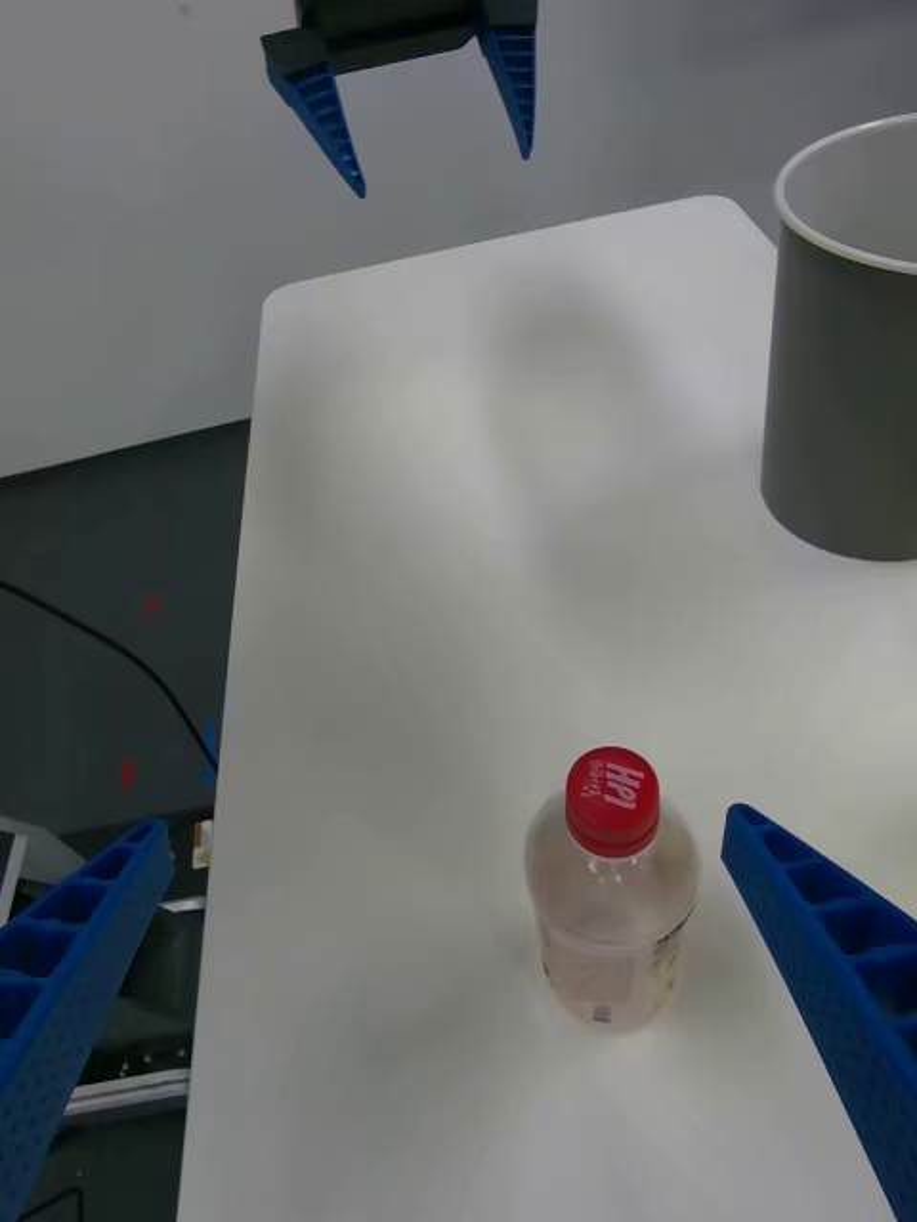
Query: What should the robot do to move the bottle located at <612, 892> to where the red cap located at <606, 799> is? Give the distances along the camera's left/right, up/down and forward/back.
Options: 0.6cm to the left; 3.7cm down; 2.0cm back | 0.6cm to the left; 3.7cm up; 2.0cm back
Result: 0.6cm to the left; 3.7cm up; 2.0cm back
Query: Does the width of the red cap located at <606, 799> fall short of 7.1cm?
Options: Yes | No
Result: Yes
